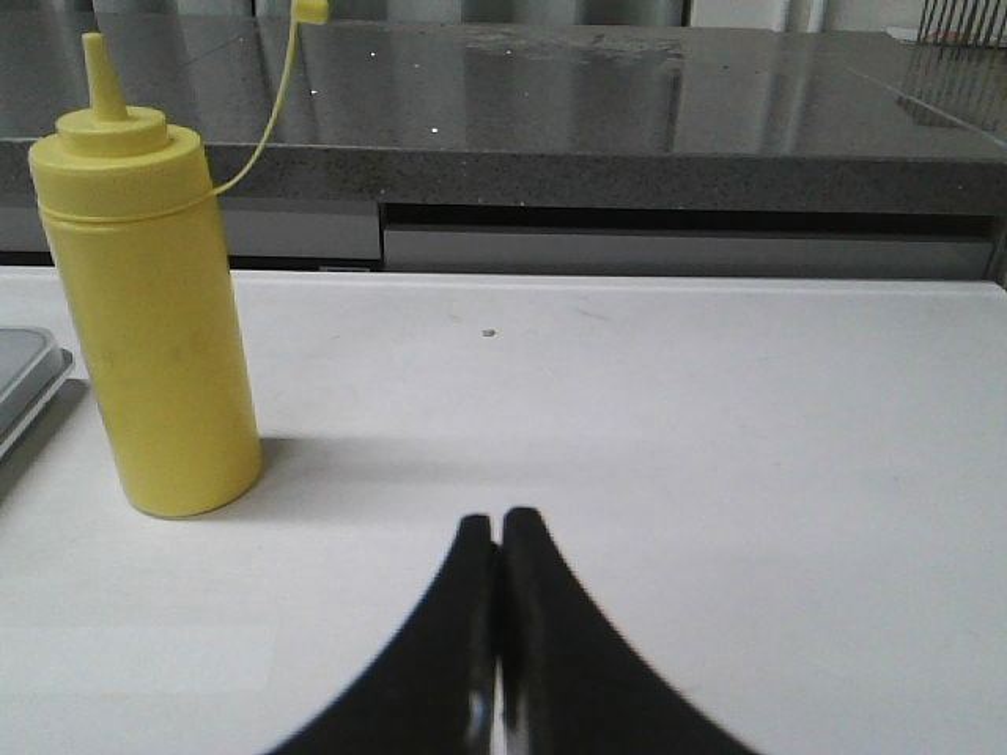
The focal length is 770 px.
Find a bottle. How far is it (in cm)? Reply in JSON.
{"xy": [128, 200], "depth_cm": 27.7}
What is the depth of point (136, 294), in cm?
29.4
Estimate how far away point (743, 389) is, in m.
0.46
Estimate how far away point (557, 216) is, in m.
0.59
